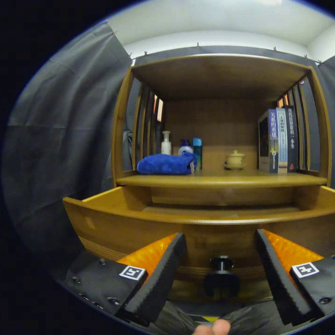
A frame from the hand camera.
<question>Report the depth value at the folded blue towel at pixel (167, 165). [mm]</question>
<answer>Looks like 524 millimetres.</answer>
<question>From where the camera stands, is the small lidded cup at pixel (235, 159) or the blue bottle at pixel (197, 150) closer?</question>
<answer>The small lidded cup is nearer the lens.</answer>
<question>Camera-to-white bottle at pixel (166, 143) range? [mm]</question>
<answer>Estimated at 737 millimetres.</answer>
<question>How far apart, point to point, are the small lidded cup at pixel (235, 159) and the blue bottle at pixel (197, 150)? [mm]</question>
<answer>Looks like 189 millimetres.</answer>
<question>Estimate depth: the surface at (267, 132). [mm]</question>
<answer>About 465 millimetres.</answer>
